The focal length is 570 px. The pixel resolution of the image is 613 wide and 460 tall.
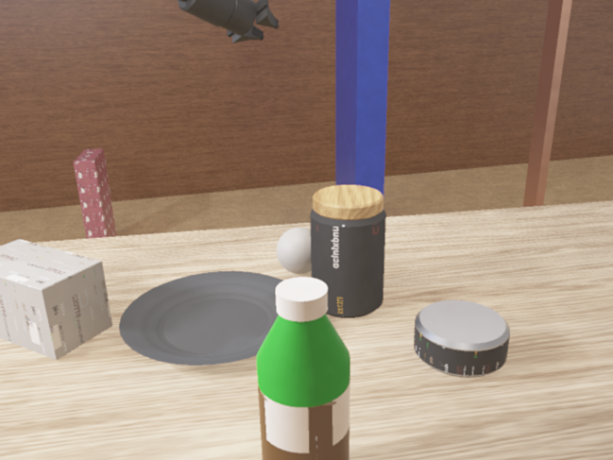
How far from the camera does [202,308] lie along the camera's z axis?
61.2cm

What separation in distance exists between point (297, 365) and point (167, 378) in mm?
225

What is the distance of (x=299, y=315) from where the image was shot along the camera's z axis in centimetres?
31.9

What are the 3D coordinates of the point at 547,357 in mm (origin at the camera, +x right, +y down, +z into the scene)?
(223, 118, 521)

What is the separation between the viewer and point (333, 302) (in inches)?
23.00

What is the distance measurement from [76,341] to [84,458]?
0.520ft

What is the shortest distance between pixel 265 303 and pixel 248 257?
0.141 m

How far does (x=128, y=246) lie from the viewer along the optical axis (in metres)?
0.788

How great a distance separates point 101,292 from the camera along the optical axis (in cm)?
56.8

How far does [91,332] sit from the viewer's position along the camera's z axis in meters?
0.565

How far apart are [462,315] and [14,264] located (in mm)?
434

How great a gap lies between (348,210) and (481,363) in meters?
0.184

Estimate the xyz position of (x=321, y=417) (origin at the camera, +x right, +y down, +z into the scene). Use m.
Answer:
(0.009, 0.110, 0.331)

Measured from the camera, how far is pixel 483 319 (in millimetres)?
519

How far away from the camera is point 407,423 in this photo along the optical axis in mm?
443

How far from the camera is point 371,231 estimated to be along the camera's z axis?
558 millimetres

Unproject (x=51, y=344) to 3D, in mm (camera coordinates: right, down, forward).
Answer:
(-236, 106, 528)

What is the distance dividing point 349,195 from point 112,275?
0.323 metres
